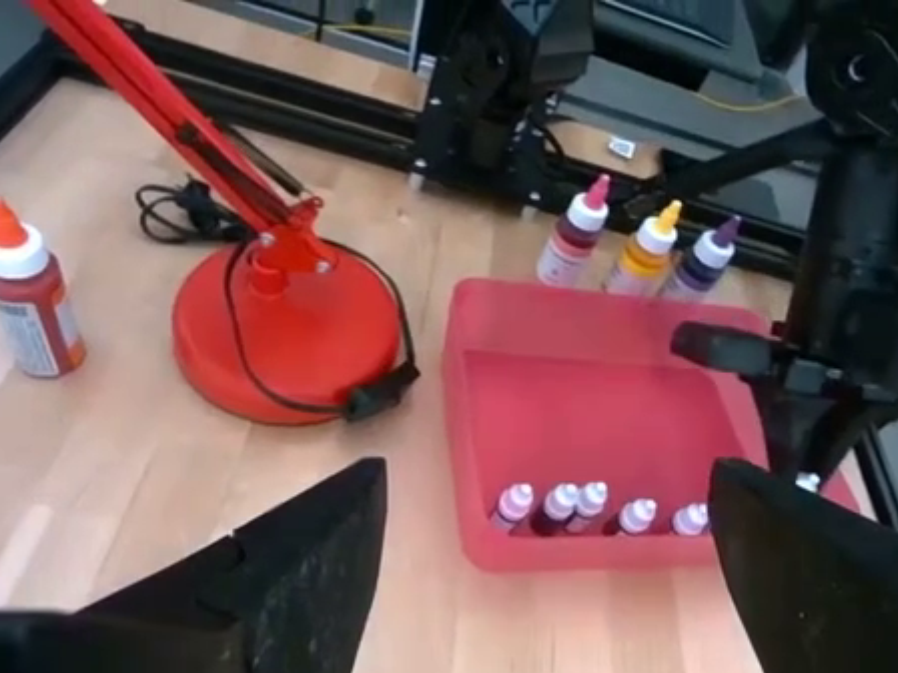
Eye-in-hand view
Question: In a frame centered on the white cap at (518, 497) with image x pointing right, is the x coordinate of the small bottle at (23, 279) positive or negative?
Answer: Negative.

Question: If a sheet slid horizontally across the camera's lens and covered the small bottle at (23, 279) before the white cap at (518, 497), which side did it come in from, left or right?
Answer: Left.

